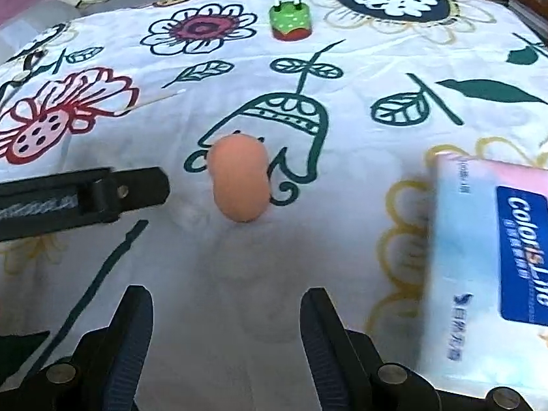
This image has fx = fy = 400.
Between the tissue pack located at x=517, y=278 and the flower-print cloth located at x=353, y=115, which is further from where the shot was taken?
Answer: the flower-print cloth
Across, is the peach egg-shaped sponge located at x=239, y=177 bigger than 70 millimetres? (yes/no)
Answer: no
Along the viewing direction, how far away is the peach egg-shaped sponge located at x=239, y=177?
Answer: 23.3 centimetres
